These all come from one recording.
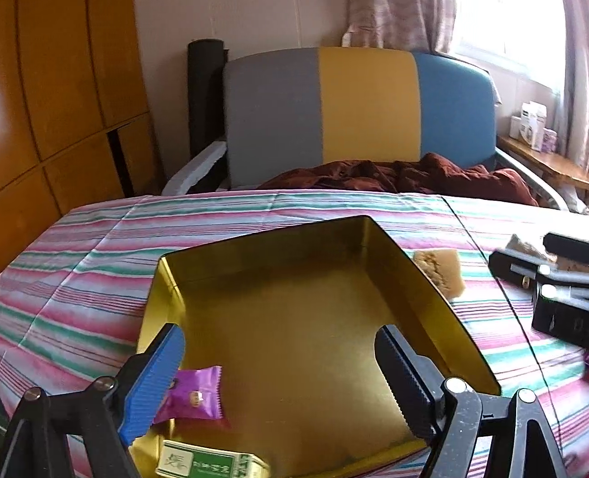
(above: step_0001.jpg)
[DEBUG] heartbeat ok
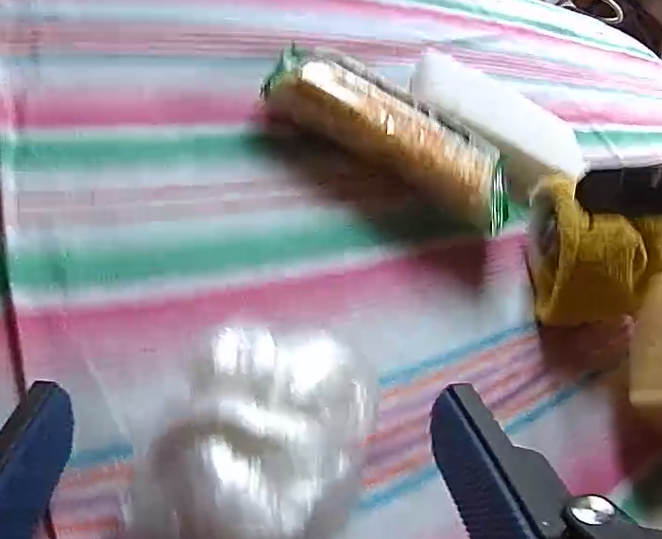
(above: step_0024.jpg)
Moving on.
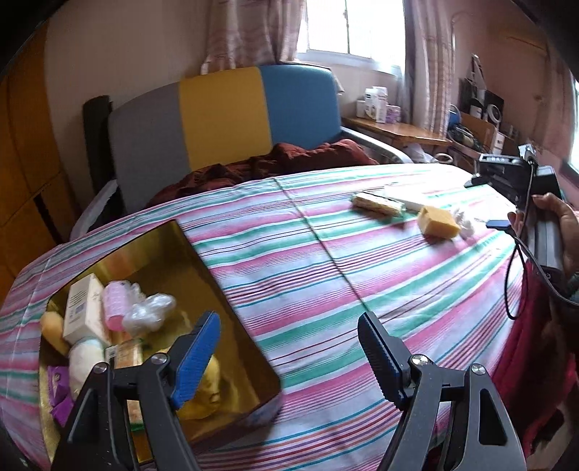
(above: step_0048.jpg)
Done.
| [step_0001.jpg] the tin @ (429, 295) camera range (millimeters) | 246 |
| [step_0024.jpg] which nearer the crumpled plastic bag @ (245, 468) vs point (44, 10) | crumpled plastic bag @ (245, 468) |
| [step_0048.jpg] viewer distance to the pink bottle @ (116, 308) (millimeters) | 205 |
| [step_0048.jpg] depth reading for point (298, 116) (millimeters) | 892 |
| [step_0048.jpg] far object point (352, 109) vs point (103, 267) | point (352, 109) |
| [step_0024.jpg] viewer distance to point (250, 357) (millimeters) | 116 |
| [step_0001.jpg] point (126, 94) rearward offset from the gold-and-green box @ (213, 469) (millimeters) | 866 |
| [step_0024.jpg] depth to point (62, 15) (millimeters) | 210 |
